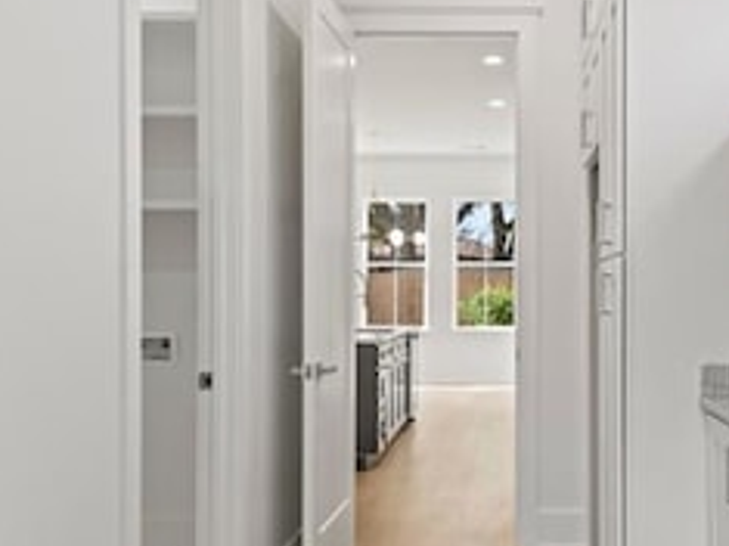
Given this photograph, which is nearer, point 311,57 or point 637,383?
point 637,383

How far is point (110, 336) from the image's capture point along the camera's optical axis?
2.38 metres

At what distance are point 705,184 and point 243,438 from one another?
1.71m

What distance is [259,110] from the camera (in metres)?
3.63

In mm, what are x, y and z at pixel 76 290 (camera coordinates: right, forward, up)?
(-581, 2218, -34)

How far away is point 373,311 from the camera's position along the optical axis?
12.7 meters

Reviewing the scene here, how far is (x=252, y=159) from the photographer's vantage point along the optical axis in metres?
3.57

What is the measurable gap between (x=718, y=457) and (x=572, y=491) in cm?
181

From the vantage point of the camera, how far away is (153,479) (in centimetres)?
481

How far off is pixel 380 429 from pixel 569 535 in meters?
2.93

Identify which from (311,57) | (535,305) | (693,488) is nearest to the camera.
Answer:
(693,488)

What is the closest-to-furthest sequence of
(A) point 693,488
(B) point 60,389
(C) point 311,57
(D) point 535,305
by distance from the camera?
(B) point 60,389 < (A) point 693,488 < (C) point 311,57 < (D) point 535,305

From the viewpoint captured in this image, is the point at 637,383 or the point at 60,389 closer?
the point at 60,389

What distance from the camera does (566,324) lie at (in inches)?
176

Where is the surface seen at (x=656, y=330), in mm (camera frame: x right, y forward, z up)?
(881, 2941, -172)

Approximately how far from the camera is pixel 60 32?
7.03 feet

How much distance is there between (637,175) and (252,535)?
1.82 meters

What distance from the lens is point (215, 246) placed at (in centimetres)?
340

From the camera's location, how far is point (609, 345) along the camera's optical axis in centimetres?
330

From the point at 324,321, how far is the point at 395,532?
1600 millimetres

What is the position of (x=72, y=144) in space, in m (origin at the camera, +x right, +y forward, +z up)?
(-0.58, 2.20, 0.27)

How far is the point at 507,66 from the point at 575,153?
10.9 ft

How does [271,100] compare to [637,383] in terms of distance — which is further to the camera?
[271,100]
